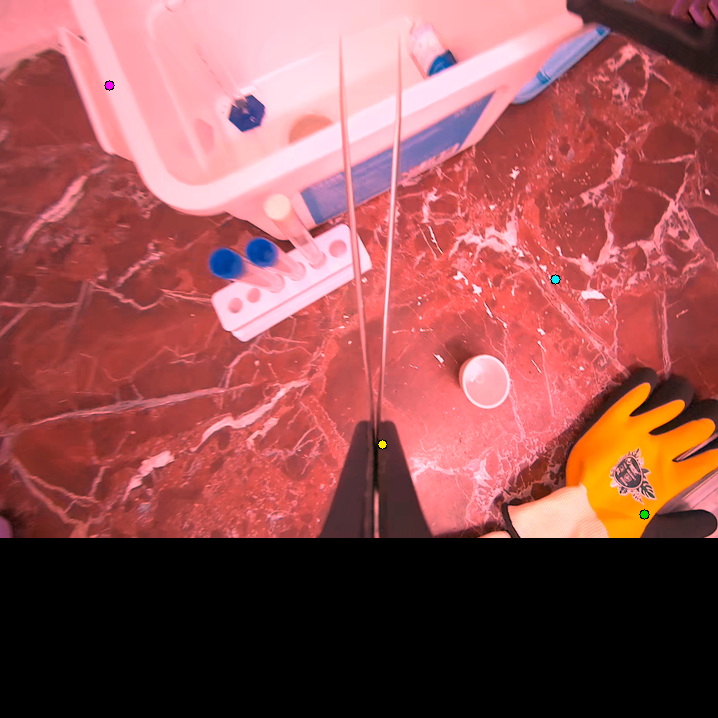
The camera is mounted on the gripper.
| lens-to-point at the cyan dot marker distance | 33.2 centimetres. |
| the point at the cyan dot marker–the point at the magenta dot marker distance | 41.3 centimetres. |
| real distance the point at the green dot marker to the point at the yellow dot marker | 35.4 centimetres. |
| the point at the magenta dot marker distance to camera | 18.2 centimetres. |
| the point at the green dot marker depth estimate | 26.0 centimetres. |
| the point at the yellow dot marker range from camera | 8.1 centimetres. |
